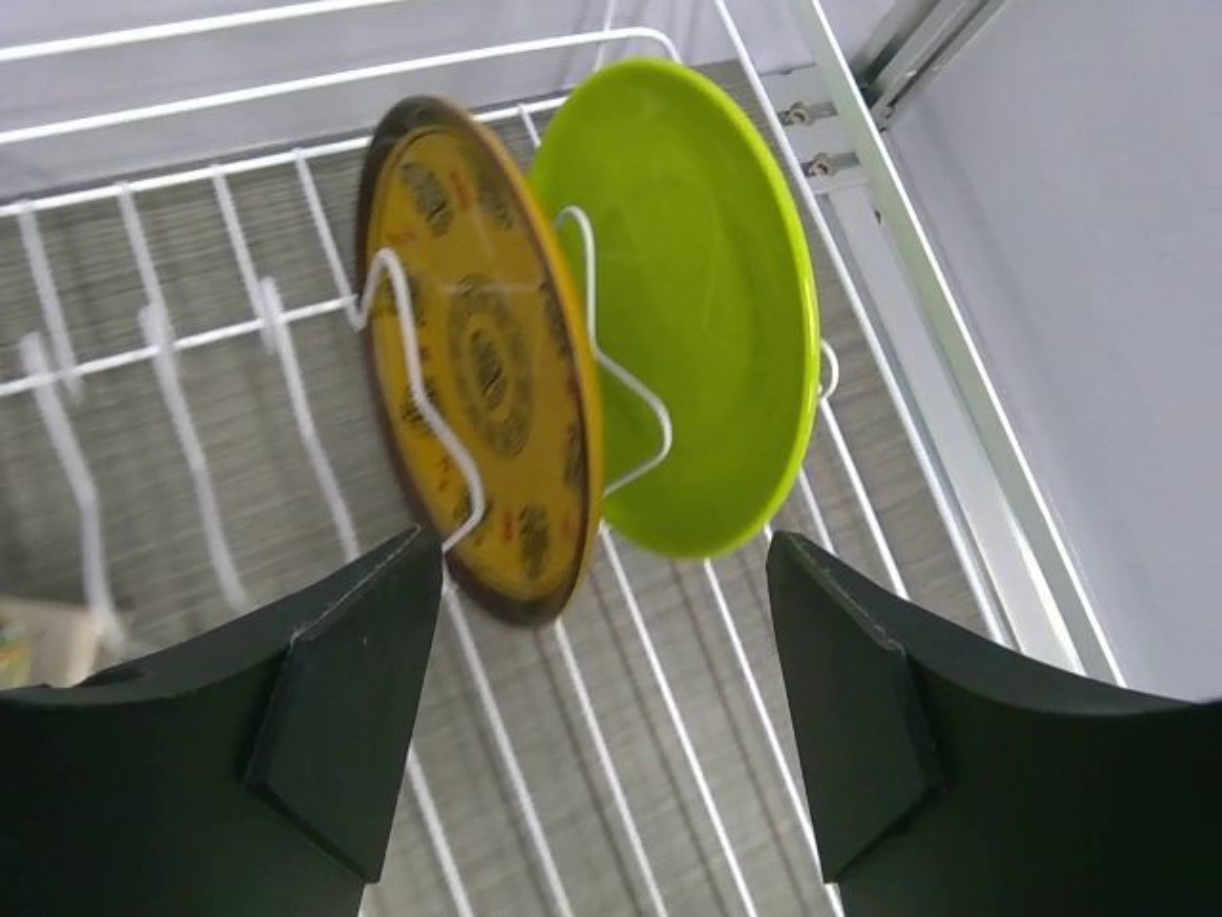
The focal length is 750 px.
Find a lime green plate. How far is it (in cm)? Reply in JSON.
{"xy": [707, 276], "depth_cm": 21.8}
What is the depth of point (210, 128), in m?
0.274
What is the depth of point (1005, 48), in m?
0.343
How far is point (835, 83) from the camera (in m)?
0.232
